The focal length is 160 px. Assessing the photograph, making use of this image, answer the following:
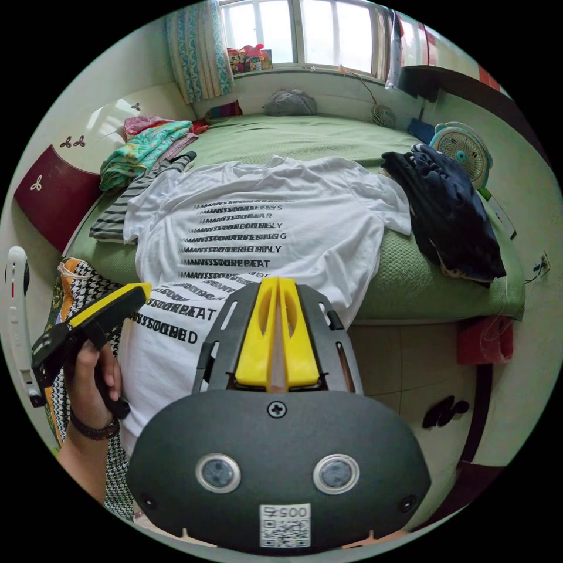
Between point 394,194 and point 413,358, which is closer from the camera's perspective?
point 394,194

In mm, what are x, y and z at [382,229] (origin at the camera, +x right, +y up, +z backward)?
(169, 93, -237)

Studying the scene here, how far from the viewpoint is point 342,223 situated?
0.841 feet

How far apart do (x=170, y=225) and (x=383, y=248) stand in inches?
17.02

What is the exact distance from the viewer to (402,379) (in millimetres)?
498

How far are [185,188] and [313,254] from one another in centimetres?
38.1

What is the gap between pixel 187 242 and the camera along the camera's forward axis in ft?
0.93

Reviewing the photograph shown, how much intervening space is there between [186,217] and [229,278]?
0.670 ft

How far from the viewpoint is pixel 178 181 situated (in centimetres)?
35.4

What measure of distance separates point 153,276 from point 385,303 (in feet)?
1.48

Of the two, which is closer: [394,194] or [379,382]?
[394,194]

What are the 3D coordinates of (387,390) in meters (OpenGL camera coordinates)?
(0.421, -0.425, -0.495)

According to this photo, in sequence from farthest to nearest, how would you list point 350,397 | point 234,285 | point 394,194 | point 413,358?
point 413,358 > point 394,194 > point 234,285 > point 350,397

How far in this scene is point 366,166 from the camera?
34.7cm

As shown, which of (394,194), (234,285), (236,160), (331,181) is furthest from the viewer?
(236,160)

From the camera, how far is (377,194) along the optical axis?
0.29m

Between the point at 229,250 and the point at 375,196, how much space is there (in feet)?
1.05

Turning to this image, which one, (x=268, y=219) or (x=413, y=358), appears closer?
(x=268, y=219)

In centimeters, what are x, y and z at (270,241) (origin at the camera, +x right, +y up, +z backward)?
(-1.9, 6.8, -25.5)

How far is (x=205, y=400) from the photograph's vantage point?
1.81 inches

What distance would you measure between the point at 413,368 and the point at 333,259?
678 mm

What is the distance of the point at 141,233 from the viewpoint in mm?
292

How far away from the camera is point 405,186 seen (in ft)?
0.81
